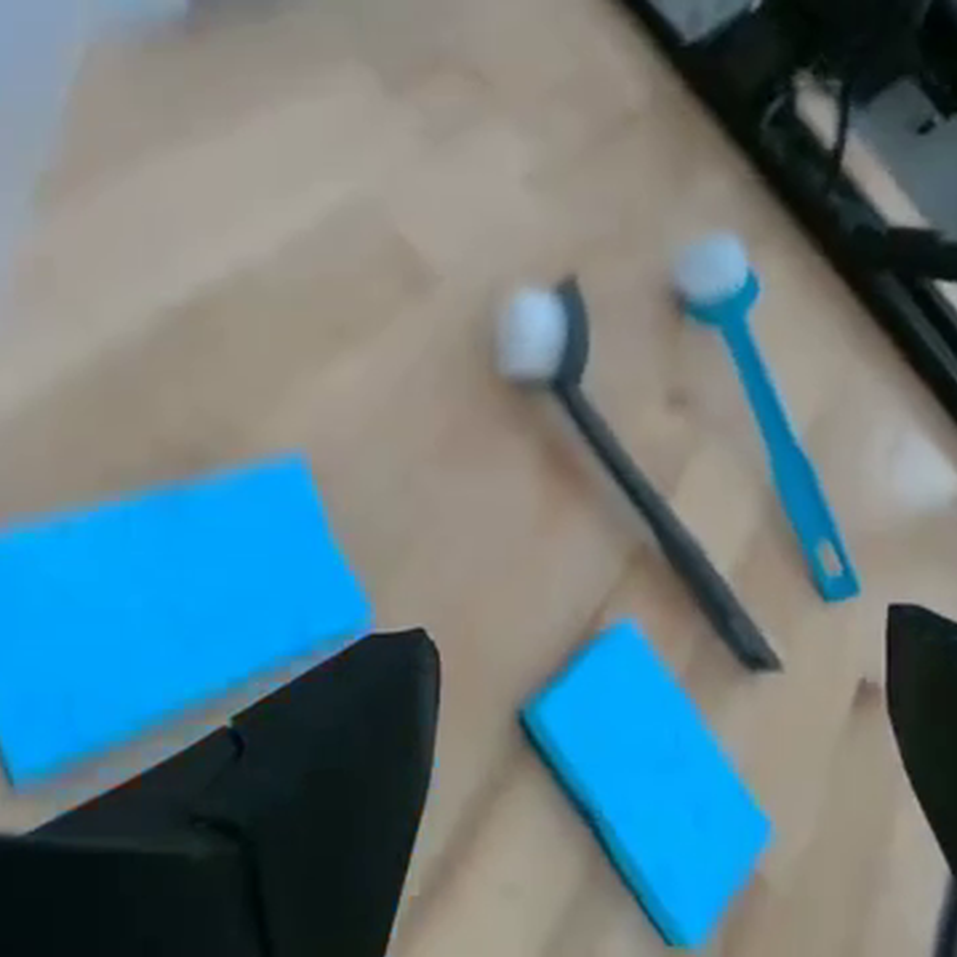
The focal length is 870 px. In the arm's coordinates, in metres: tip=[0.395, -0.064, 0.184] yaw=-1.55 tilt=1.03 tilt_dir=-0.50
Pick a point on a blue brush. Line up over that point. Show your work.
Blue brush: at (713, 265)
Going straight down, the gripper lands at: (184, 806)
Error right in the picture ≈ 0.189 m
Error up in the picture ≈ 0.271 m
Picture right, in the arm's axes = (cos(yaw), sin(yaw)) = (cos(-1.55), sin(-1.55)) = (0.021, -1.000)
Picture up, in the arm's axes = (-sin(yaw), cos(yaw)) = (1.000, 0.021)
Move = error right × picture right + error up × picture up = 0.189 × (0.021, -1.000) + 0.271 × (1.000, 0.021) = (0.275, -0.183) m
New position = tip + move = (0.395, -0.064) + (0.275, -0.183) = (0.670, -0.247) m
Distance to move = √(0.275² + (-0.183)²) = 0.330 m
Lined up before moving (within 0.02 m)? 0.330 ≥ 0.02, so no
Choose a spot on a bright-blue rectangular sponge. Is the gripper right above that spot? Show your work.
Bright-blue rectangular sponge: at (126, 603)
Going straight down, the gripper lands at: (184, 806)
Error right in the picture ≈ -0.030 m
Error up in the picture ≈ 0.048 m
Picture right, in the arm's axes = (cos(yaw), sin(yaw)) = (cos(-1.55), sin(-1.55)) = (0.021, -1.000)
Picture up, in the arm's axes = (-sin(yaw), cos(yaw)) = (1.000, 0.021)
Move = error right × picture right + error up × picture up = -0.030 × (0.021, -1.000) + 0.048 × (1.000, 0.021) = (0.047, 0.031) m
New position = tip + move = (0.395, -0.064) + (0.047, 0.031) = (0.442, -0.033) m
Distance to move = √(0.047² + 0.031²) = 0.056 m
Lined up (within 0.02 m)? 0.056 ≥ 0.02, so no
